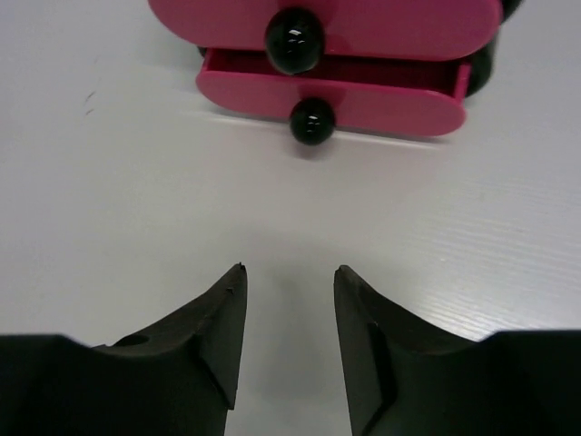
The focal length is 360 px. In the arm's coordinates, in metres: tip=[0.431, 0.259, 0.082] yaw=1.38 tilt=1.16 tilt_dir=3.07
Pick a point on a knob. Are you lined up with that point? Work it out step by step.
Knob: at (295, 34)
Where the gripper would land if lowered vertically: (329, 293)
Offset right in the image ≈ 0.008 m (measured in the arm's xy plane; from this camera angle, the point appears left of the landing spot)
Offset up in the image ≈ 0.108 m
Image right, in the arm's axes = (cos(yaw), sin(yaw)) = (cos(1.38), sin(1.38)) = (0.190, 0.982)
Image up, in the arm's axes = (-sin(yaw), cos(yaw)) = (-0.982, 0.190)
Move = offset right × image right + offset up × image up = 0.008 × (0.190, 0.982) + 0.108 × (-0.982, 0.190) = (-0.105, 0.028) m
Target = tip + move = (0.431, 0.259) + (-0.105, 0.028) = (0.326, 0.287) m
Length of the move = √((-0.105)² + 0.028²) = 0.109 m
Lined up (within 0.02 m)? 0.109 ≥ 0.02, so no
